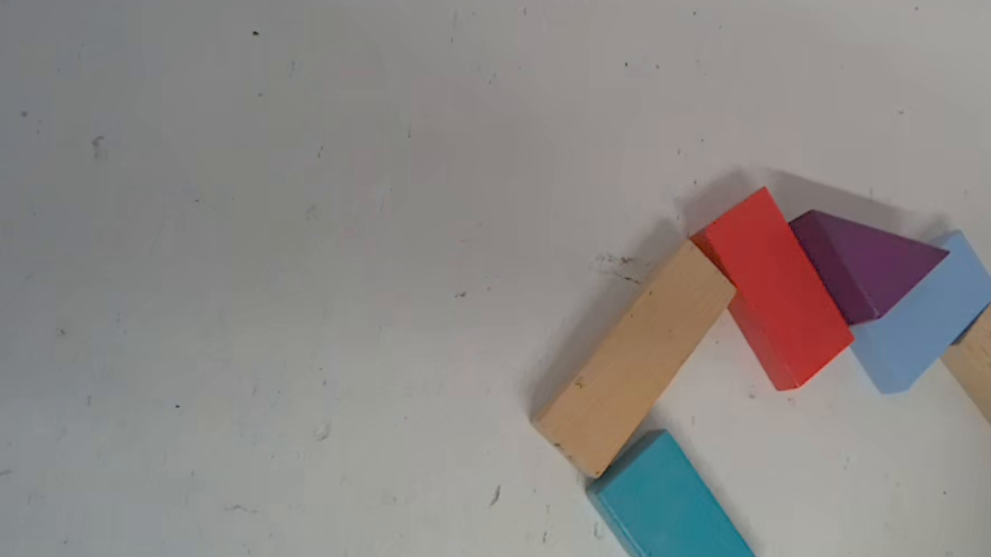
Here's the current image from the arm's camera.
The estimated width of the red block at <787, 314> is 33 mm.
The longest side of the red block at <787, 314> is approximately 59 mm.
